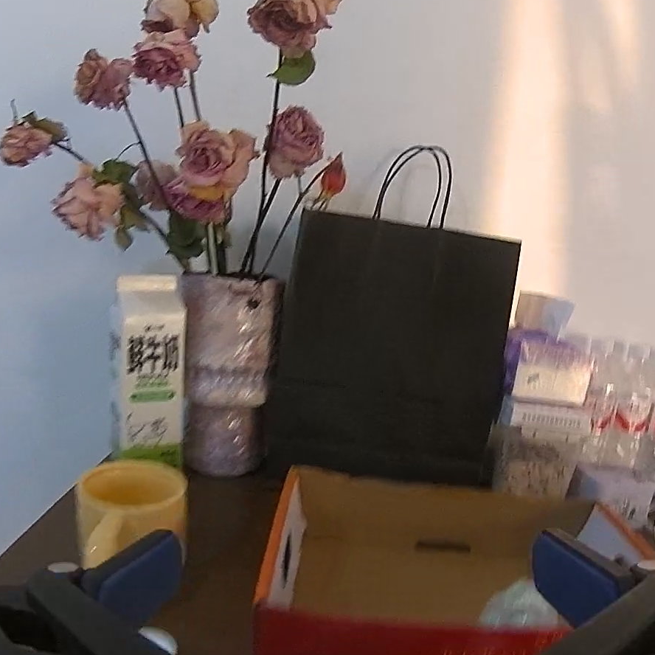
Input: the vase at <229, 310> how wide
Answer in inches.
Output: 3.9 in.
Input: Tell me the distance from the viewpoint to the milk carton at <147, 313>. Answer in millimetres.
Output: 559 mm.
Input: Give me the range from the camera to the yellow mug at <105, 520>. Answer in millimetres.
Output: 380 mm.
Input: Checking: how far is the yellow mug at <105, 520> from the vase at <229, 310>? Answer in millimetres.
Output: 295 mm.
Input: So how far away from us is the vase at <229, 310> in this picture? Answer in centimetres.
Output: 60.0 cm.
